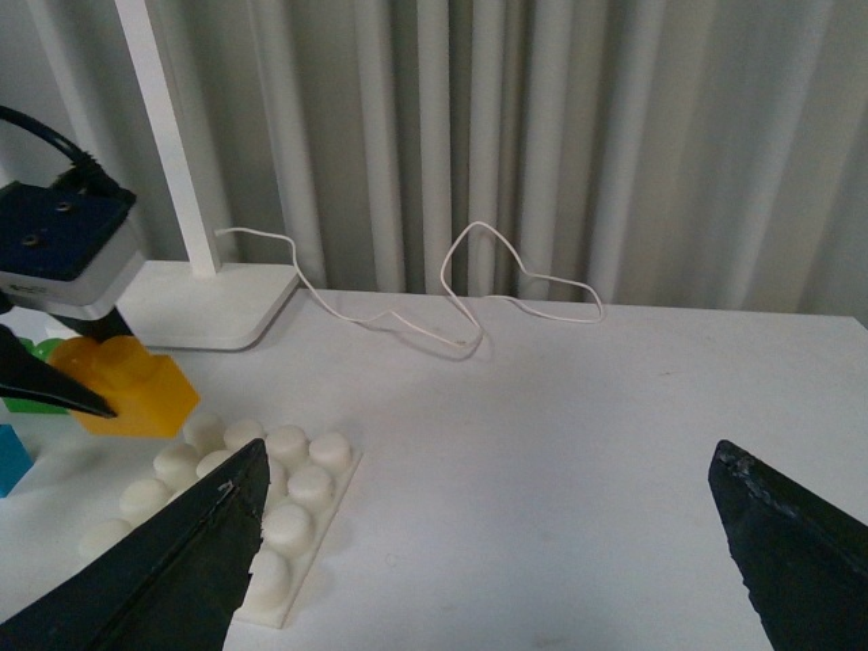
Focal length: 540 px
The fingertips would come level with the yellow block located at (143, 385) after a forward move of 14.7 cm.
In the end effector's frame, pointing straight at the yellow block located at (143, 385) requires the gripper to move down.
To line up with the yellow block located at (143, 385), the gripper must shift left.
